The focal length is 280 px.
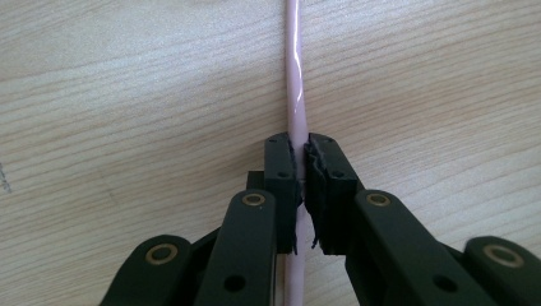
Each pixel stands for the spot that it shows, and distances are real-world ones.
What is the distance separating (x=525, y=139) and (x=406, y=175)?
0.172 feet

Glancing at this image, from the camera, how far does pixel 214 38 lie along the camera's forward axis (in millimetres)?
99

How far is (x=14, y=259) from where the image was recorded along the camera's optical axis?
11.1 cm

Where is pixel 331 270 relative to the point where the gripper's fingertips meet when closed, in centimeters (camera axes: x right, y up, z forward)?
(1.7, -4.5, 0.9)

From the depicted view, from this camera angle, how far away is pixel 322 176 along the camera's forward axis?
0.079 meters

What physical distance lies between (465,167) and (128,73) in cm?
13.9

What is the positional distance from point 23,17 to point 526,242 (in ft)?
0.728

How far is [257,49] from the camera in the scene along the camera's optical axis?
0.101m

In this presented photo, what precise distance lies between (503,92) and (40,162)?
183 mm

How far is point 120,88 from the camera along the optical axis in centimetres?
10.0

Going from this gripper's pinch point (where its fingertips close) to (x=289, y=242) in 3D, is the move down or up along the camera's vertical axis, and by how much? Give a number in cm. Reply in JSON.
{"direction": "down", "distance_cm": 1.8}

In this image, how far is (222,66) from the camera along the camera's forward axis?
0.101 metres

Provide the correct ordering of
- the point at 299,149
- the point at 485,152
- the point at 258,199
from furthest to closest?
the point at 485,152
the point at 299,149
the point at 258,199

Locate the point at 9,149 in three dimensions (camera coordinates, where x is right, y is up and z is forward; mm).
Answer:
(-97, 1, 102)

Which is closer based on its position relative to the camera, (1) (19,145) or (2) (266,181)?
(2) (266,181)

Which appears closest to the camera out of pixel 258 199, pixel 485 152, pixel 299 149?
pixel 258 199

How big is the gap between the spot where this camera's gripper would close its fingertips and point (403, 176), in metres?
0.046

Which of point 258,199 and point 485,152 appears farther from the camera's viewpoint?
point 485,152

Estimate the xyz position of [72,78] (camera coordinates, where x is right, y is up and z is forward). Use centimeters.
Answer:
(-7.1, 2.7, 9.8)

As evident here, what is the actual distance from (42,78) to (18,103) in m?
0.013

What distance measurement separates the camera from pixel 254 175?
0.296 ft

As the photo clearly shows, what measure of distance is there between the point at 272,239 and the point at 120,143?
0.249ft

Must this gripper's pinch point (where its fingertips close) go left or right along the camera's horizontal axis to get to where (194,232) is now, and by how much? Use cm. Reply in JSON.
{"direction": "left", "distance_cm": 4.1}

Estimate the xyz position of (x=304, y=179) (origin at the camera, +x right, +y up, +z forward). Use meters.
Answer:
(0.011, -0.009, 0.095)

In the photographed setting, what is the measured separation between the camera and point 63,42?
9.6 centimetres

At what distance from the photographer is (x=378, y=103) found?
108 millimetres
